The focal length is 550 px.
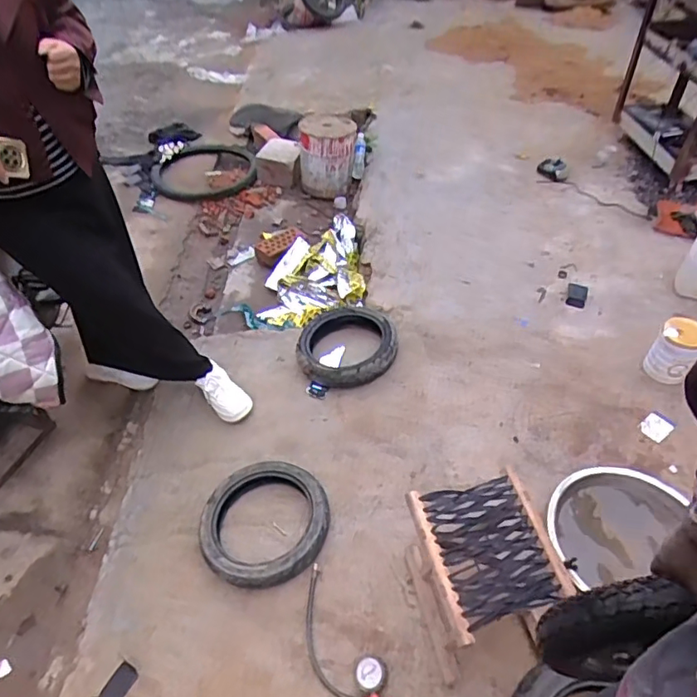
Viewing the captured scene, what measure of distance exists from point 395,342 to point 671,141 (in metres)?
1.555

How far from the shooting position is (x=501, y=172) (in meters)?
2.681

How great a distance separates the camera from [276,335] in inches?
79.91

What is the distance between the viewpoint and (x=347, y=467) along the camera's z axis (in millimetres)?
1592

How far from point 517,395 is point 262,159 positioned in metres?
1.790

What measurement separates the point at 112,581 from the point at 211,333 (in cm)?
94.8

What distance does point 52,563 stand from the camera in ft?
4.883

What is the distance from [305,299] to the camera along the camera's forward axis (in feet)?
7.521

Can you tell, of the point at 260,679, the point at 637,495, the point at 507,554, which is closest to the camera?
the point at 507,554

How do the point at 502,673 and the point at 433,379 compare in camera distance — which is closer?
the point at 502,673

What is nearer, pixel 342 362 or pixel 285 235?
pixel 342 362

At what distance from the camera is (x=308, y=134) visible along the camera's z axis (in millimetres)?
2706

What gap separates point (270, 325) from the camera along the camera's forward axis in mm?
2145

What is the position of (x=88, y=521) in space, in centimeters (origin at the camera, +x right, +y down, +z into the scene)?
(-74.8, 49.8, 157.2)

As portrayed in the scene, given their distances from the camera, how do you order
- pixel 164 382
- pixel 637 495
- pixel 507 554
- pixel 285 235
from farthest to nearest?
pixel 285 235 → pixel 164 382 → pixel 637 495 → pixel 507 554

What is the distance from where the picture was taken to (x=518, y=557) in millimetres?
1062

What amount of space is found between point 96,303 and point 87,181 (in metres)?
0.399

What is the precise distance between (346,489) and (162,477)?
0.565 meters

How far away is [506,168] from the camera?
2692mm

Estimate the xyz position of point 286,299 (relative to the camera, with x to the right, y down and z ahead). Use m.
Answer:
(-0.259, -0.204, 2.294)

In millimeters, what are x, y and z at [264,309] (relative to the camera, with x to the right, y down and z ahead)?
(-348, -163, 2258)

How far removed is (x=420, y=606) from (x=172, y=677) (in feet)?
1.927

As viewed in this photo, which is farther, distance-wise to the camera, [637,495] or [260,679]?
[637,495]
